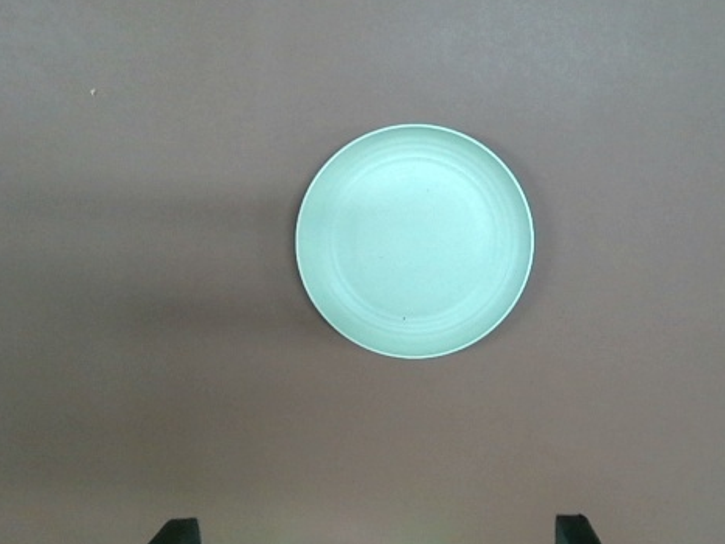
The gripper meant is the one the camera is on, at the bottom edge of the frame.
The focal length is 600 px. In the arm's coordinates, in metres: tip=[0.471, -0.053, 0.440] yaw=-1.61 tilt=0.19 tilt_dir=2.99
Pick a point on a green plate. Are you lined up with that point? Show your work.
Green plate: at (415, 241)
Going straight down, the gripper lands at: (411, 234)
Gap right in the picture ≈ 0.003 m
Gap up in the picture ≈ -0.007 m
Picture right, in the arm's axes = (cos(yaw), sin(yaw)) = (cos(-1.61), sin(-1.61)) = (-0.039, -0.999)
Picture up, in the arm's axes = (-sin(yaw), cos(yaw)) = (0.999, -0.039)
Move = gap right × picture right + gap up × picture up = 0.003 × (-0.039, -0.999) + (-0.007) × (0.999, -0.039) = (-0.007, -0.003) m
New position = tip + move = (0.471, -0.053) + (-0.007, -0.003) = (0.464, -0.056) m
Distance to move = √((-0.007)² + (-0.003)²) = 0.008 m
Lined up (within 0.02 m)? 0.008 < 0.02, so yes
